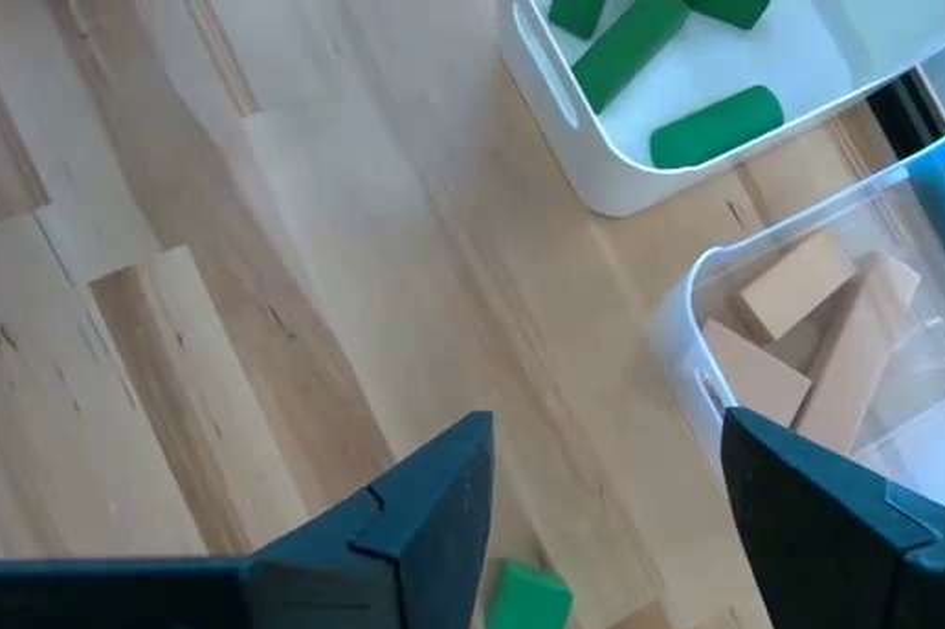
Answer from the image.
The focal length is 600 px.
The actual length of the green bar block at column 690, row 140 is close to 3 inches.
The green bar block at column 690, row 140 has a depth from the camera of 11 inches.
